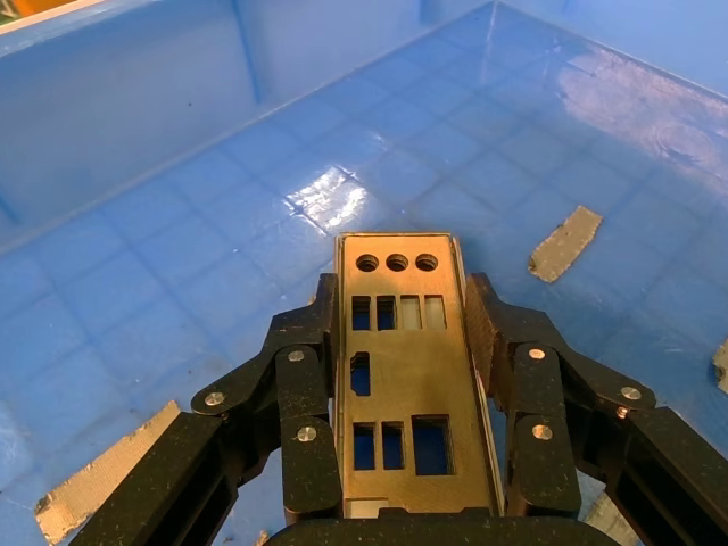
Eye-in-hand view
Compared with the silver plate @ (400, 375), pixel (49, 129) is farther from the lens by 2.0 in.
Compared with pixel (692, 342), pixel (630, 118) is farther from the lens by 3.3 in.
Compared with pixel (689, 356), pixel (680, 250) is farther from the lens by 1.2 in.
Compared with pixel (105, 118), pixel (623, 27) is farther from the lens by 3.0 in.
A straight line from pixel (680, 250) to the silver plate @ (400, 375) would be 5.6 in long.
